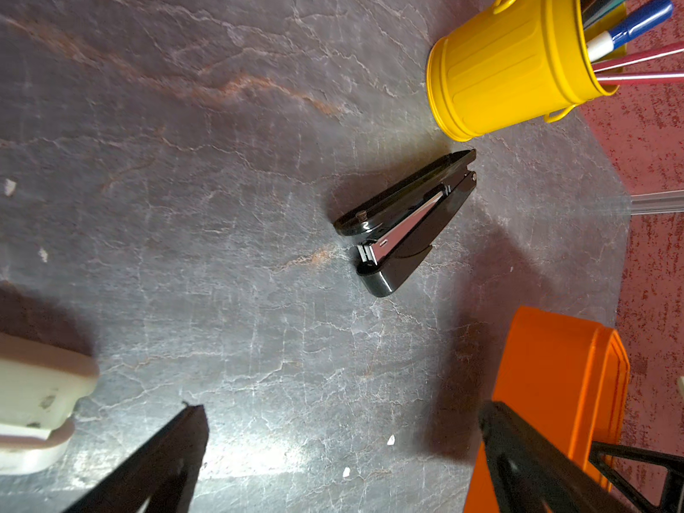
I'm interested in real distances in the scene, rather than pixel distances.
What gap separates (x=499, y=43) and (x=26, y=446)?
1.081 ft

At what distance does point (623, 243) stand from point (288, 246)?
75.4 centimetres

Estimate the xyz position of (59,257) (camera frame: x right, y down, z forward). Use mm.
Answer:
(-130, 0, 133)

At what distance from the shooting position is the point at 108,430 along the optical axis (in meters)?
0.146

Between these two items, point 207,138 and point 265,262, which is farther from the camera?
point 265,262

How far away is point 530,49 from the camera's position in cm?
19.3

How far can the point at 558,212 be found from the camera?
0.431m

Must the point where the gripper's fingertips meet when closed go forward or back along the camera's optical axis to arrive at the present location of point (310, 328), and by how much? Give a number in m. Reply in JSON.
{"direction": "forward", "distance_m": 0.110}

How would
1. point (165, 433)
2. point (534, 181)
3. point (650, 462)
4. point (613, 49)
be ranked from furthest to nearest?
point (534, 181), point (650, 462), point (613, 49), point (165, 433)

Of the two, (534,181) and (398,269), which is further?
(534,181)

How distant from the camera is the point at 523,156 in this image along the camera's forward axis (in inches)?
14.40

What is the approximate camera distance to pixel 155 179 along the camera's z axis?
15.2 cm

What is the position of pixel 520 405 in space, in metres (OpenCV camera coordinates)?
(0.133, 0.104, 0.215)

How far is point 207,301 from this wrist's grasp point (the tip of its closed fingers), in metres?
0.111

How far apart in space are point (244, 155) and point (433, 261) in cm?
19.0

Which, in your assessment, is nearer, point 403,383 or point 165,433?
point 165,433

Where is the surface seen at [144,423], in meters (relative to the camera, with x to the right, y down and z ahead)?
(-0.105, 0.083, 0.154)

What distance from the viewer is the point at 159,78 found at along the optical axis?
15.1 cm

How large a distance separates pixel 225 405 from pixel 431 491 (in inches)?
9.41

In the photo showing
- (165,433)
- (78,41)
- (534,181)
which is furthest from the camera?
(534,181)

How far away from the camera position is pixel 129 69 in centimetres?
14.5

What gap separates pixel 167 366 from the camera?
0.521 feet

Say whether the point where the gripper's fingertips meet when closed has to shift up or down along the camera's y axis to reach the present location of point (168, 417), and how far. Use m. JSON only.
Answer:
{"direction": "down", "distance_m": 0.033}

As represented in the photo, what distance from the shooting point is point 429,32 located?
0.862ft

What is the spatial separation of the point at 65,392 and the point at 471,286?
1.049 feet

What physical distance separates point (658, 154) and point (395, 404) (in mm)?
673

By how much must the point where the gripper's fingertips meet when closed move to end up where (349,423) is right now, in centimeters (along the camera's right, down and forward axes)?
(0.5, 7.3, 13.3)
